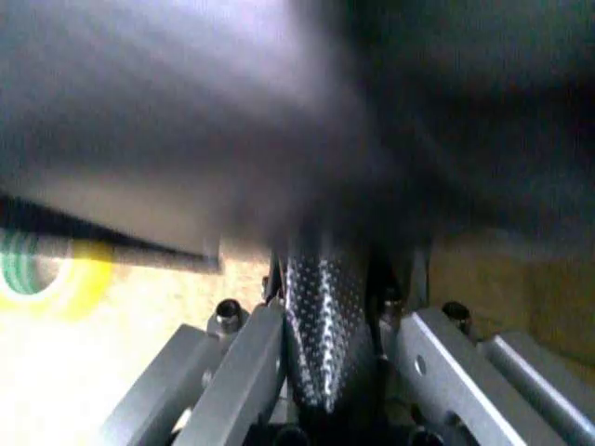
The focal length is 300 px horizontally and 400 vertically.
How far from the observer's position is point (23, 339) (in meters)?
0.324

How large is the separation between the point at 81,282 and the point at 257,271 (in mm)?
187

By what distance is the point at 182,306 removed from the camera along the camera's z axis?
13.39 inches

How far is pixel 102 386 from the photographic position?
0.315 meters

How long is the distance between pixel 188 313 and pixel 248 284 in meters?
0.071

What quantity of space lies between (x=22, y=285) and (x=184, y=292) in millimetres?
174

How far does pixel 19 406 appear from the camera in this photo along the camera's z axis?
309 millimetres

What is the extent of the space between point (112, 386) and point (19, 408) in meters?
0.093

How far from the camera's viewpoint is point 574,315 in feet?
1.079

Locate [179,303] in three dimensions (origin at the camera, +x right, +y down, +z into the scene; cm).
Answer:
(-13.3, 6.6, 34.1)

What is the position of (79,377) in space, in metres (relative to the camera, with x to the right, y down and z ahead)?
(-0.232, 0.120, 0.317)

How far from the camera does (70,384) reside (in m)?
0.315

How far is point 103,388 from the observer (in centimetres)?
31.5

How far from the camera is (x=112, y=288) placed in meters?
0.341

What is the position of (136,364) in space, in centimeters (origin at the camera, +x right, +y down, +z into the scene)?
(-17.3, 11.1, 32.2)

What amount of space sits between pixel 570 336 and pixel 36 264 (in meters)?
0.592

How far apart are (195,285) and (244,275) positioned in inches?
2.26

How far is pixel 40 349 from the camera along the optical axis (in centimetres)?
32.3
